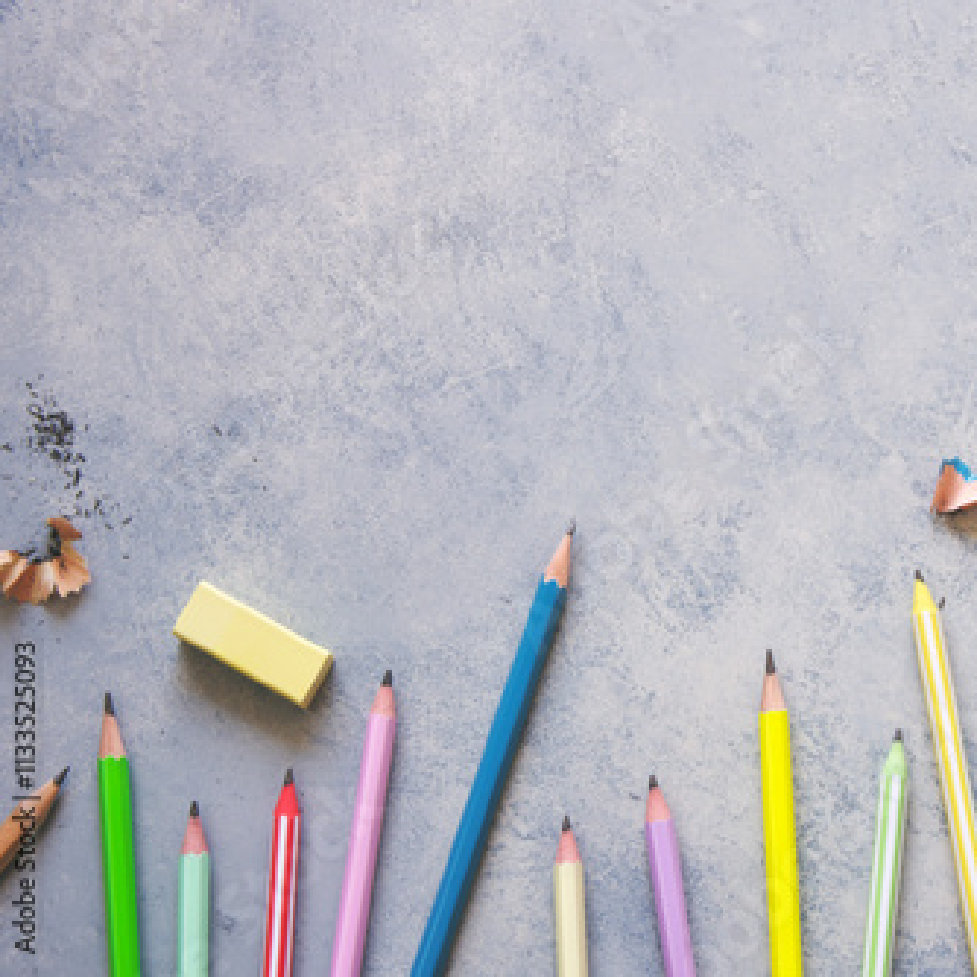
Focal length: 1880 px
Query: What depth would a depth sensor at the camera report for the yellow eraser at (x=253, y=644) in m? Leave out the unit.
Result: 0.400
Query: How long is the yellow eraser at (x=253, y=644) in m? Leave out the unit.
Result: 0.033
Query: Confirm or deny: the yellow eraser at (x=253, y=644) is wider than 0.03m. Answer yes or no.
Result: no
